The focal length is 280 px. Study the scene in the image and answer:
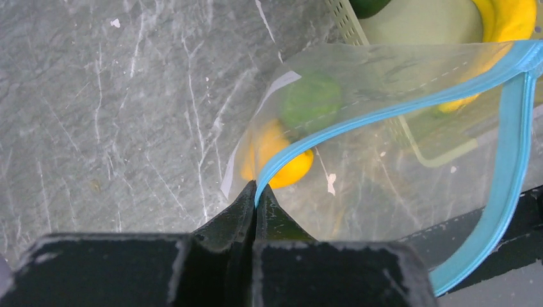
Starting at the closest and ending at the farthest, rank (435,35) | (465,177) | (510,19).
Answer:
(510,19) → (435,35) → (465,177)

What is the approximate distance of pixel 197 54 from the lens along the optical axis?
0.363 metres

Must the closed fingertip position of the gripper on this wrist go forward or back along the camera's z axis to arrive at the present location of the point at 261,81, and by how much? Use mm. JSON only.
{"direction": "forward", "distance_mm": 221}

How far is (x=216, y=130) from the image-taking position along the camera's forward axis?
15.06 inches

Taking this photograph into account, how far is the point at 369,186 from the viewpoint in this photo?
39.9cm

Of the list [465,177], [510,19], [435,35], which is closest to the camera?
[510,19]

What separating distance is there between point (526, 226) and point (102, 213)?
630 millimetres

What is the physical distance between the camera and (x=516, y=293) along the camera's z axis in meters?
0.430

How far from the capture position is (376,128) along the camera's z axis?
38.2 cm

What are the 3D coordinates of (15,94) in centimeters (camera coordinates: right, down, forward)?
(-34.8, -8.2, 37.2)

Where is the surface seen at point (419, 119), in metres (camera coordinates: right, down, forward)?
(0.200, -0.048, 0.368)

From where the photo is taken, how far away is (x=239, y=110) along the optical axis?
1.238 feet

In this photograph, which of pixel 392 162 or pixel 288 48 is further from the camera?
pixel 392 162

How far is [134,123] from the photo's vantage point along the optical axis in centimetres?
38.0

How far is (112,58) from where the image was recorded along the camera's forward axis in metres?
0.364

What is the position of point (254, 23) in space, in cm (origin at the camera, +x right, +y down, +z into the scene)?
(-2.1, -17.1, 35.6)

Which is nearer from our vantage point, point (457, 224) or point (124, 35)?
point (124, 35)

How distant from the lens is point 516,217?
0.406 m

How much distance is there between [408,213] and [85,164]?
475 mm

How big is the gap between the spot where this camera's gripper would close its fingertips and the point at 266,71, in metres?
0.253

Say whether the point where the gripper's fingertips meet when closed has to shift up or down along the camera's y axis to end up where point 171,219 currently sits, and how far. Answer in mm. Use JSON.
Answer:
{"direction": "down", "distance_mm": 78}

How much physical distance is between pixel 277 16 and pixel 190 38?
11.6 cm

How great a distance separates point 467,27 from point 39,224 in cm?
66.3

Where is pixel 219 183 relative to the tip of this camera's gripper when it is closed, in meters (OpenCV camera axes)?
(-0.068, 0.023, 0.248)

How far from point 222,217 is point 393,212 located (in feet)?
1.231

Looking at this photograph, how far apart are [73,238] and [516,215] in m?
0.543
